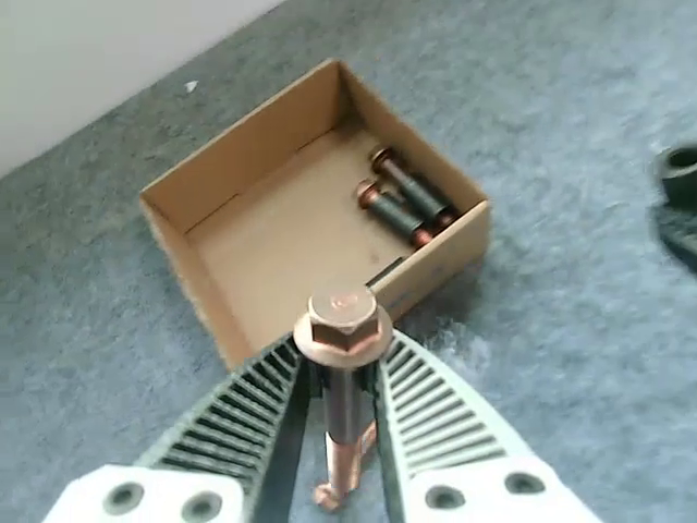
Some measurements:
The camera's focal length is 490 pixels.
Prompt: How far does pixel (642, 293) lie from the point of view of this shot? No need to be exact.
Response: It's roughly 10 in from the lens.

Prompt: Is the separation between pixel (183, 302) and the camera under 7 in?
Response: no

Prompt: I'd like the distance from the camera to pixel (595, 137). No need to be exact.
Response: Depth: 12 in.

